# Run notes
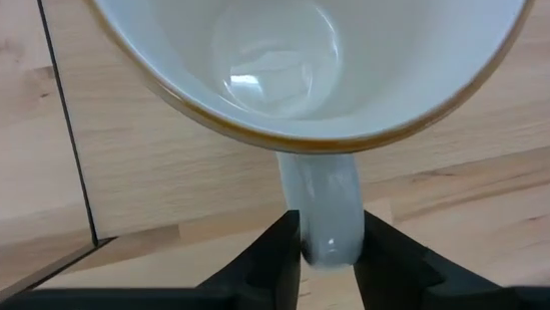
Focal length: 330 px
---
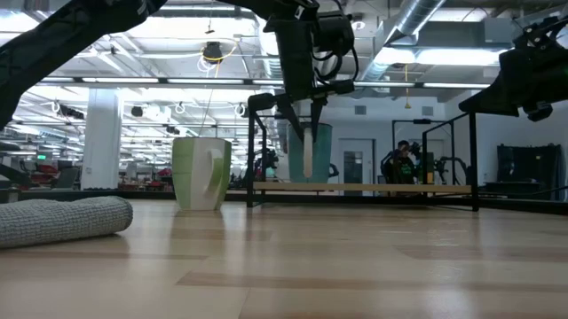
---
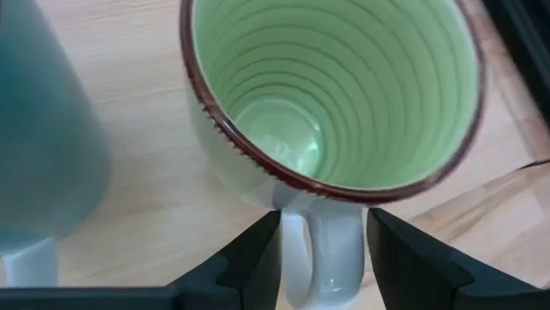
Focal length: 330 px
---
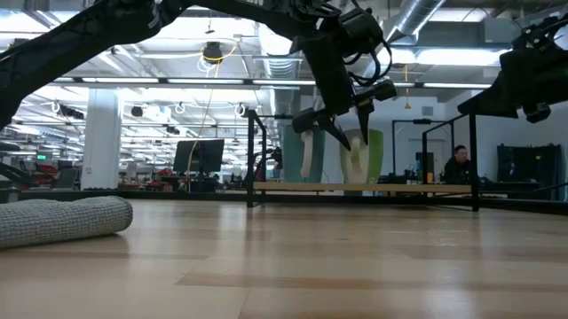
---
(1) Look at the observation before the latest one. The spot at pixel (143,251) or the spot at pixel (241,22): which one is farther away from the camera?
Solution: The spot at pixel (143,251) is further.
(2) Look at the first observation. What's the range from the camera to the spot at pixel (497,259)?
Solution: Looks like 24.0 centimetres.
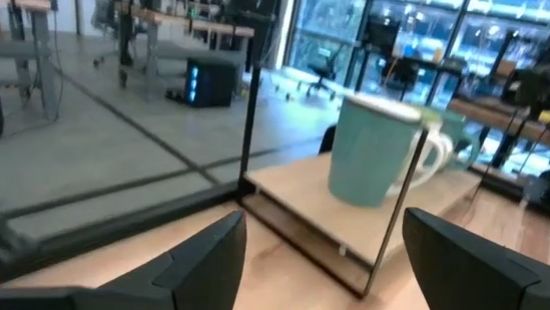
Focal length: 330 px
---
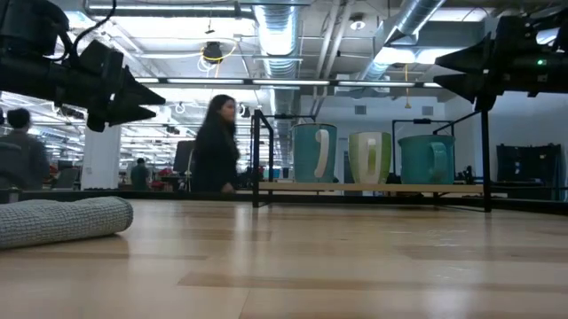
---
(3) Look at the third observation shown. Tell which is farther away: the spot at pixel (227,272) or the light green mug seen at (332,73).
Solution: The light green mug seen at (332,73) is deeper.
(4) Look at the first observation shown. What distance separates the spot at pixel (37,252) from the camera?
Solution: Somewhere near 21.3 centimetres.
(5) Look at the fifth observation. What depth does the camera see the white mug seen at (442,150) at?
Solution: The depth is 35.4 centimetres.
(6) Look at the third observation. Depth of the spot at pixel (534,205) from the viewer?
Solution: Roughly 28.1 centimetres from the viewpoint.
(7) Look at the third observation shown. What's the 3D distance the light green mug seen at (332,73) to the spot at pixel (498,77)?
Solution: It comes to 26.4 centimetres.
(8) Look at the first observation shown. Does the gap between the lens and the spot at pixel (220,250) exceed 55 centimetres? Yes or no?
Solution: No
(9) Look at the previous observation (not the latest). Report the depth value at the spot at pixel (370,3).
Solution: 413.6 centimetres.
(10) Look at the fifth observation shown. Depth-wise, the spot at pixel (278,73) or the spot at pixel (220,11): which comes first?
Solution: I'd say the spot at pixel (220,11).
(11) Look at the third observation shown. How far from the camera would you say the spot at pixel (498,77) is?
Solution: It's about 31.6 centimetres away.
